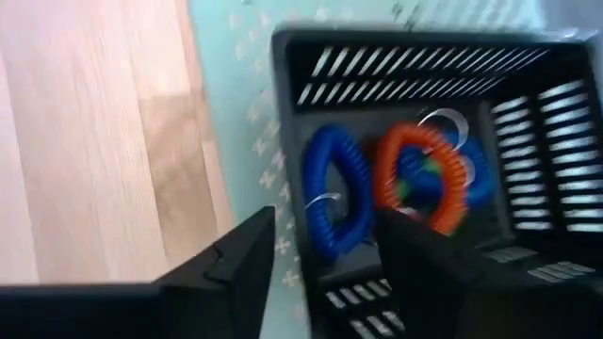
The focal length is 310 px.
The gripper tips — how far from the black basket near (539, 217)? 160 millimeters
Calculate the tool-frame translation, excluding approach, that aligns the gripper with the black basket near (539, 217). 138 millimeters right, 39 millimeters down
